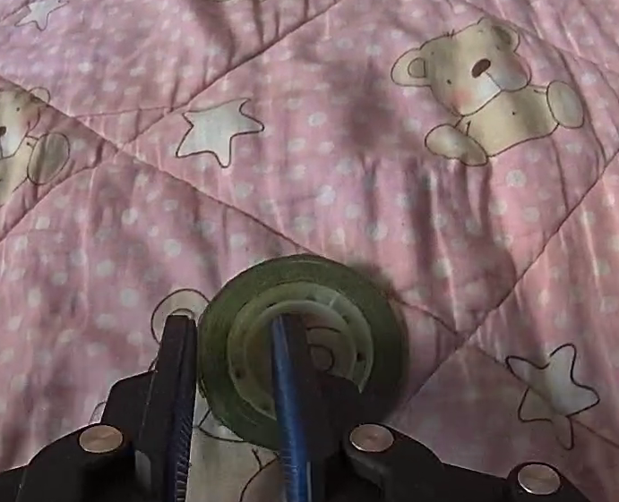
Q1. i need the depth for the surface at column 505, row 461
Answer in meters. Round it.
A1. 0.12 m

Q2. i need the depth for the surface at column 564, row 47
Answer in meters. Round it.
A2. 0.18 m

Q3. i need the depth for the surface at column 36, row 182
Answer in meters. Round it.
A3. 0.16 m

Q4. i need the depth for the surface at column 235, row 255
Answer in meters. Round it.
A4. 0.15 m

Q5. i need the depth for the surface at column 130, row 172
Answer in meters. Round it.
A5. 0.16 m

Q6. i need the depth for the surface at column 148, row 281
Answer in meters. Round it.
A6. 0.15 m

